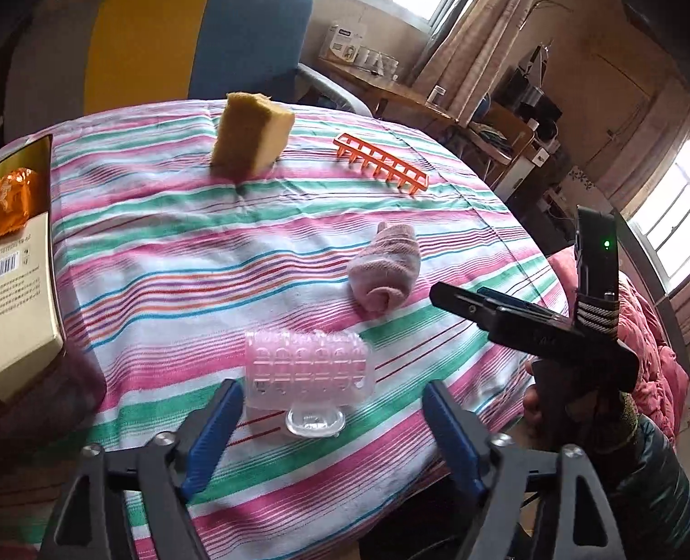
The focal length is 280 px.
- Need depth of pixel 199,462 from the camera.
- Approximately 6.0 centimeters.
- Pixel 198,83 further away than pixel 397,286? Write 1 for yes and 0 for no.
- 1
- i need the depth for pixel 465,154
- It's 164.7 centimeters away.
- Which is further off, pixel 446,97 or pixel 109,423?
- My answer is pixel 446,97.
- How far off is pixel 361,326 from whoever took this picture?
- Around 18.9 centimeters.
